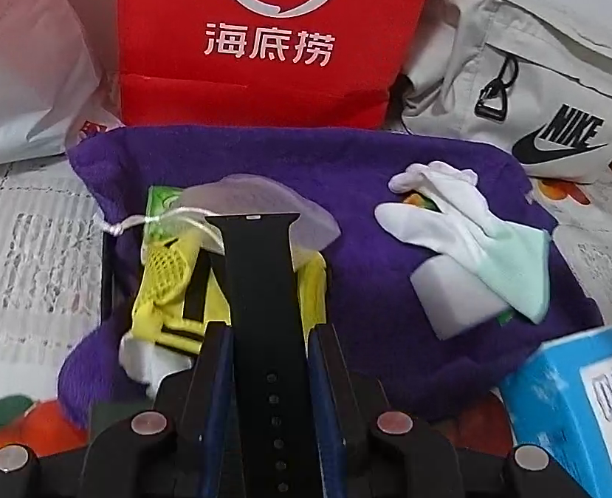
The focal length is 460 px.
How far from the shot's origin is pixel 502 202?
1.192 ft

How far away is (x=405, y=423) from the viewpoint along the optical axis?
0.08 m

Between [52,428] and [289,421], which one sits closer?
[289,421]

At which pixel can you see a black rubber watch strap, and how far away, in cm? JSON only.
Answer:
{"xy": [269, 337], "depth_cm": 12.9}

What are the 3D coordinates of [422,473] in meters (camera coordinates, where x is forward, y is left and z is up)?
(0.069, -0.020, -0.038)

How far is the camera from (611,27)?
48.8cm

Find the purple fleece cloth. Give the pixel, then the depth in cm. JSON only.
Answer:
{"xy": [371, 300], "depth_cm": 29.3}

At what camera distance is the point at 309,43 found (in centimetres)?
31.2

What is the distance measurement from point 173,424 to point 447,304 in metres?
0.22

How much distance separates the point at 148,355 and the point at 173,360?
0.045 ft

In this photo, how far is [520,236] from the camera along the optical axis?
284 millimetres

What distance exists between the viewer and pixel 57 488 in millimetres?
64

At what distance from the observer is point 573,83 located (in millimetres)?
373

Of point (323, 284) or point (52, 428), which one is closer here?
point (52, 428)

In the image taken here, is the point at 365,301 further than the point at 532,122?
No

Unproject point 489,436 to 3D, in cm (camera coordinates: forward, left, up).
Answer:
(25.4, -11.7, -11.9)

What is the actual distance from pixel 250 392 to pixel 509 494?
7.5 cm

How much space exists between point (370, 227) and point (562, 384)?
0.18 m

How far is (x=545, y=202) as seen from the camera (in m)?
0.44
